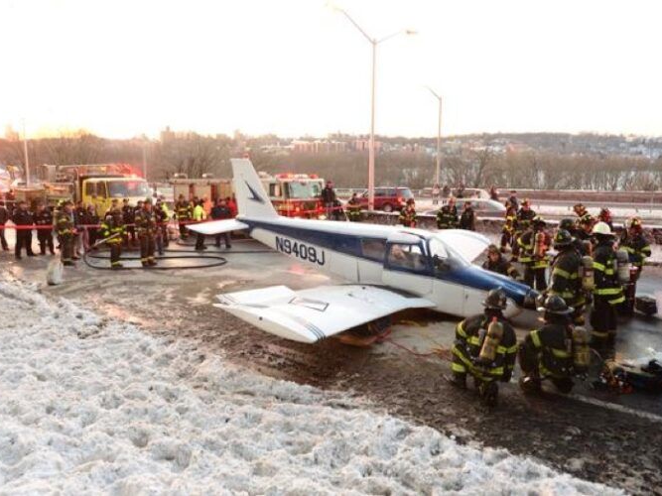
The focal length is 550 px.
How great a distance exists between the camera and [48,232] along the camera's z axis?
62.9 feet

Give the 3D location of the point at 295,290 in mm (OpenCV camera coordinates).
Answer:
(-902, 1063, 13726)

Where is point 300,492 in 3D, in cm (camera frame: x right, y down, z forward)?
(-28, 222, 496)

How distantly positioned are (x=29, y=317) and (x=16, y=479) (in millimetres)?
6637

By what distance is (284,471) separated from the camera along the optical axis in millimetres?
5355

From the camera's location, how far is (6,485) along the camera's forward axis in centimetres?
481

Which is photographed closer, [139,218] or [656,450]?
[656,450]

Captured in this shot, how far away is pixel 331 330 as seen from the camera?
7975 mm

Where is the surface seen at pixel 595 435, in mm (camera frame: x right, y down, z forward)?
(3078, 2186, 6406)

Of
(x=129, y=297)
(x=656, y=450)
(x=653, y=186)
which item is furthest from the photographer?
(x=653, y=186)

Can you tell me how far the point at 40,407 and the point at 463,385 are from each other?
5.50 meters

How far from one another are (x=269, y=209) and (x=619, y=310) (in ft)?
27.7

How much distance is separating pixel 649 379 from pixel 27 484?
7640 mm

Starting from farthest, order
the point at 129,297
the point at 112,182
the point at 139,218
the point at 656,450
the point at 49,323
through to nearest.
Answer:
the point at 112,182 > the point at 139,218 > the point at 129,297 > the point at 49,323 > the point at 656,450

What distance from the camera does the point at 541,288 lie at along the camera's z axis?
13.2 metres

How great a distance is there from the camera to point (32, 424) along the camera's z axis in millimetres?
6141

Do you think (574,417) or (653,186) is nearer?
(574,417)

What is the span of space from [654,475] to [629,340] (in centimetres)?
484

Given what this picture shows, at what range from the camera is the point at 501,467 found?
555cm

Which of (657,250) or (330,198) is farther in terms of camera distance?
(330,198)

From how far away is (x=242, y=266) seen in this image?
667 inches

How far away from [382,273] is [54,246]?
1451cm

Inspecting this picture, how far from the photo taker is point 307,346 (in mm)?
9579
